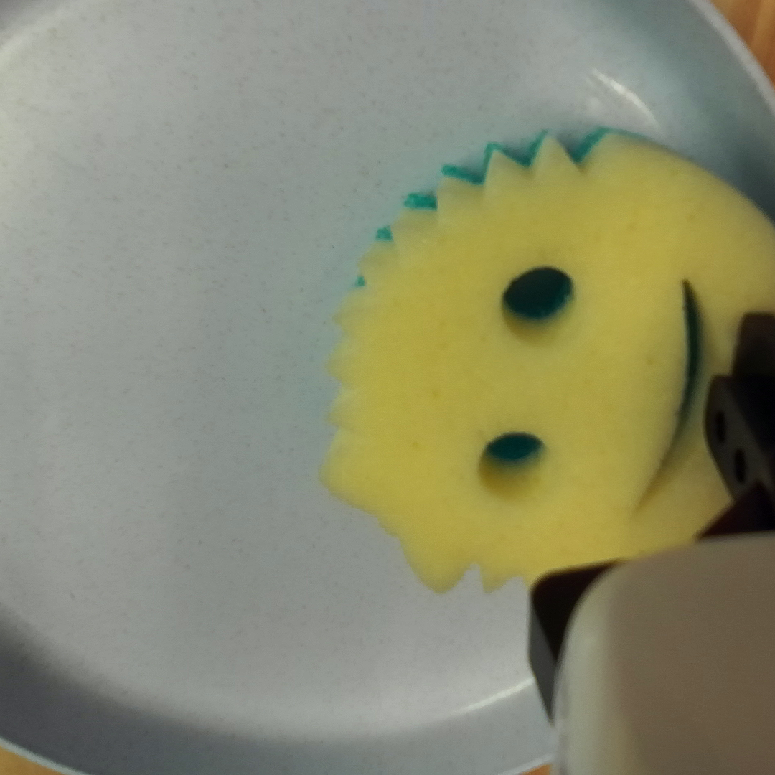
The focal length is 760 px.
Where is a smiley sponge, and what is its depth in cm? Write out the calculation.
Position in the image: (518, 402)
Edge pixels: (473, 564), (634, 137)
Span in the image = sqrt((634 - 473)^2 + (564 - 137)^2) = 456 px
Real span ≈ 9.7 cm
Distance = focal length * real span / span in the image = 760 * 9.7 / 456 = 16.2 cm
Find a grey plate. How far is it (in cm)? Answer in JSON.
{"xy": [102, 173], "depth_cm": 16.7}
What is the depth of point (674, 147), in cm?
17.6
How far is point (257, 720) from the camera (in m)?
0.238
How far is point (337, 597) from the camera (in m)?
0.223
